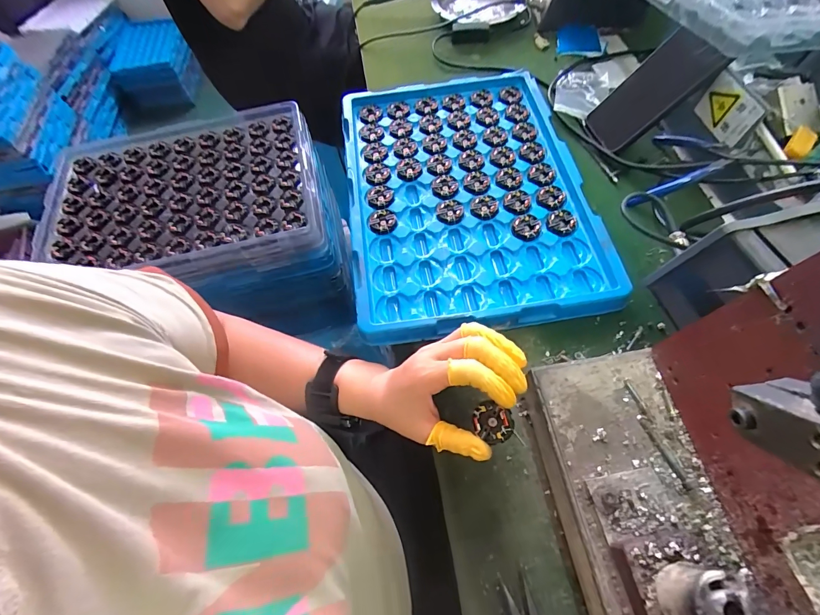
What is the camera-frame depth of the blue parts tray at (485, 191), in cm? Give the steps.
Opposite edges: (355, 310), (628, 274)
Physical size parallel to the image plane ≈ 33.7 cm
Size in pixels = √((628 - 355)² + (310 - 274)²) = 275 px
Focal length ≈ 380 px
Distance = focal length · physical size / size in pixels = 380 · 33.7 / 275 = 46.6 cm
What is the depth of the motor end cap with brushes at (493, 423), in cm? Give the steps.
Opposite edges: (491, 400), (491, 445)
Physical size parallel to the image plane ≈ 3.4 cm
Size in pixels = 445 - 400 = 45 px
Distance = focal length · physical size / size in pixels = 380 · 3.4 / 45 = 28.7 cm
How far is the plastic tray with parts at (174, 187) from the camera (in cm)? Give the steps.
Opposite edges: (40, 221), (309, 164)
Physical size parallel to the image plane ≈ 40.3 cm
Size in pixels = √((309 - 40)² + (221 - 164)²) = 275 px
Distance = focal length · physical size / size in pixels = 380 · 40.3 / 275 = 55.7 cm
